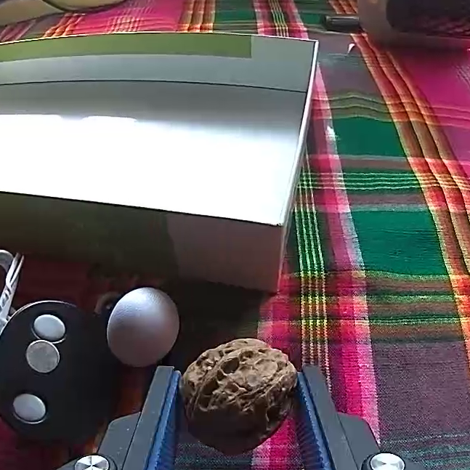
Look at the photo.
Splitting the picture with one vertical line so the silver ball and the brown walnut land on different sides, which side gets the brown walnut: left or right?
A. left B. right
Answer: B
If things can only be pushed rightward in the camera's view, which of the silver ball or the brown walnut should be pushed to widen the gap between them?
A. the silver ball B. the brown walnut
Answer: B
If a pan meant to centre the black three-button remote went the right way but far too far, which edge of the view would the black three-button remote drift toward, right or left?
A. left B. right
Answer: B
Suppose a sheet of paper hides the photo's left half. Would most of the black three-button remote be hidden?
A. no B. yes
Answer: B
